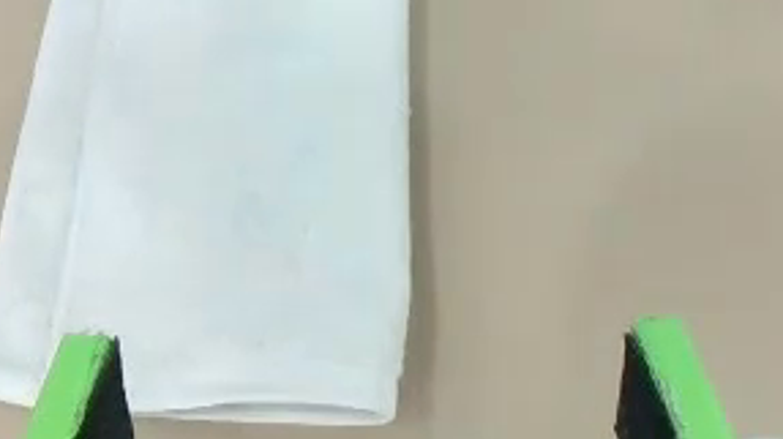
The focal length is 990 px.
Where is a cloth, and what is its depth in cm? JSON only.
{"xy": [203, 211], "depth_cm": 44.8}
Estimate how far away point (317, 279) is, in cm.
43.1
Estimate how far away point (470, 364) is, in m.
0.411
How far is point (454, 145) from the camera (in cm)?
46.4
